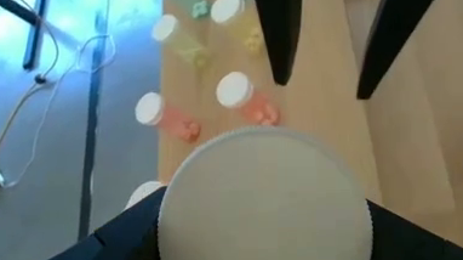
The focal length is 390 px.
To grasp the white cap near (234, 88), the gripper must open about 3 centimetres.
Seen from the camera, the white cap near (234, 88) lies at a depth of 29 centimetres.
